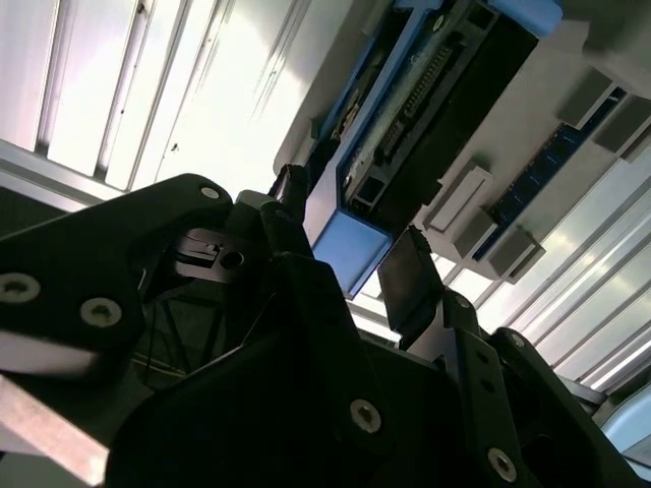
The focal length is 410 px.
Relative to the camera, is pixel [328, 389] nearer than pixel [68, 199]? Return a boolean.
true
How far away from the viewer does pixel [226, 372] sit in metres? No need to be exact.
0.07m
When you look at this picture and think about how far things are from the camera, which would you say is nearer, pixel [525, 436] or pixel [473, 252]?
pixel [525, 436]
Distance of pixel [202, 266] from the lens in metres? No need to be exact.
0.10m
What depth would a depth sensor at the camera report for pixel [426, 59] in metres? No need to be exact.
0.11m
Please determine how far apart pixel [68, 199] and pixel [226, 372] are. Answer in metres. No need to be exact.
0.28m
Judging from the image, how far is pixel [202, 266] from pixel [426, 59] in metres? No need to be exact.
0.08m
